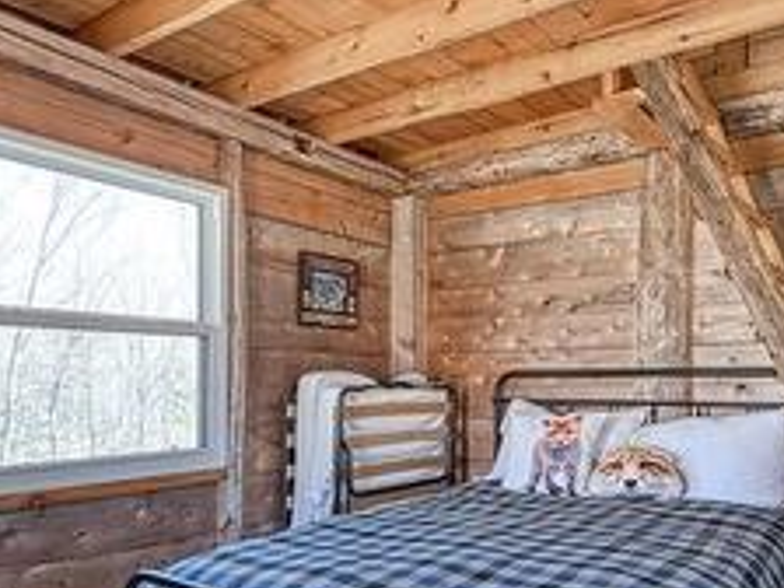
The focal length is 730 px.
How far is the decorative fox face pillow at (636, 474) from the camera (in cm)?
279.7
